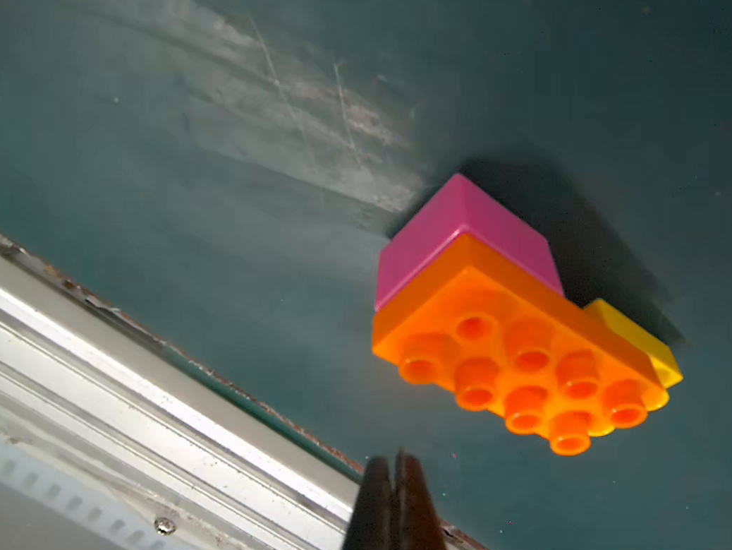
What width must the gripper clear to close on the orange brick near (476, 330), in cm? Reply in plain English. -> Maybe 2.9 cm.
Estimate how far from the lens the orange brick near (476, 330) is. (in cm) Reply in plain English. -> It's 10.0 cm away.
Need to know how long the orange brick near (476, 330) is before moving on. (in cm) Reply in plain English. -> Maybe 6.0 cm.
